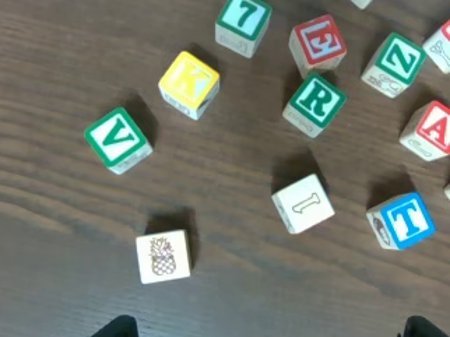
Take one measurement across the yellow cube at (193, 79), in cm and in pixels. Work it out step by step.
Actual size ≈ 3.4 cm
Opposite edges: (175, 106), (205, 63)
Apparent size = √((205 − 175)² + (106 − 63)²) = 52 px
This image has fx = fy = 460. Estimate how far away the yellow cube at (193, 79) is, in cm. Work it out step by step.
Depth = focal length × actual size ÷ apparent size = 460 × 3.4 ÷ 52 = 30.1 cm
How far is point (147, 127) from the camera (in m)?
0.323
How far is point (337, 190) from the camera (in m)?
0.333
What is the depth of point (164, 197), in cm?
31.9
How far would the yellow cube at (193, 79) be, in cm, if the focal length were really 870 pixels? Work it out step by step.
Depth = focal length × actual size ÷ apparent size = 870 × 3.4 ÷ 52 = 56.9 cm
